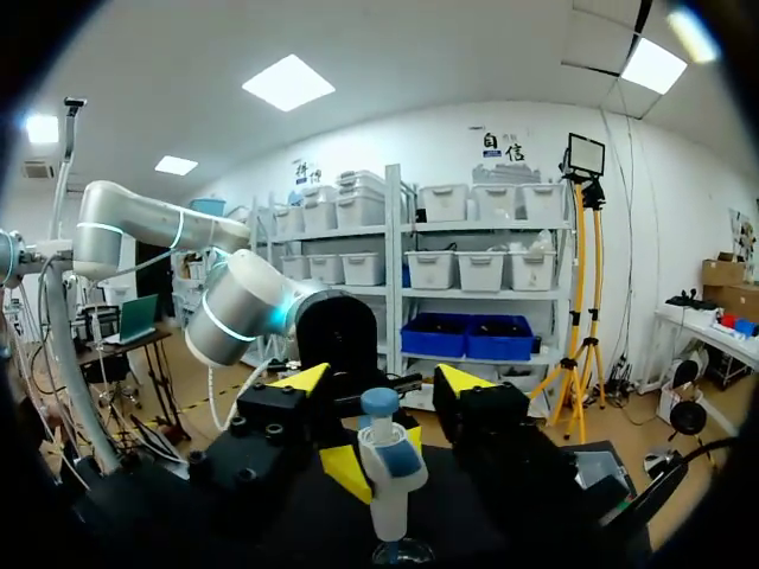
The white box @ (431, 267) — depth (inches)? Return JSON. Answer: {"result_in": 58.7}
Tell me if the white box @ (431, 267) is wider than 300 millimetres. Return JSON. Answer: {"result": false}
